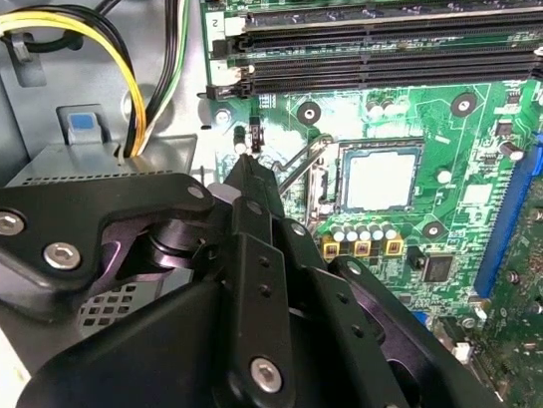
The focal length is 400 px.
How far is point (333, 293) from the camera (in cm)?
9.7
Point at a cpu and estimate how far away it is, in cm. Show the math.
Location: (381, 178)
Opposite edges: (342, 180), (414, 177)
Size in pixels = sqrt((414 - 342)^2 + (180 - 177)^2) = 72 px
True size ≈ 3.8 cm
Depth = focal length * true size / size in pixels = 400 * 3.8 / 72 = 21.1 cm
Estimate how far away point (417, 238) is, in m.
0.236
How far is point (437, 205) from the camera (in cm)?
22.3
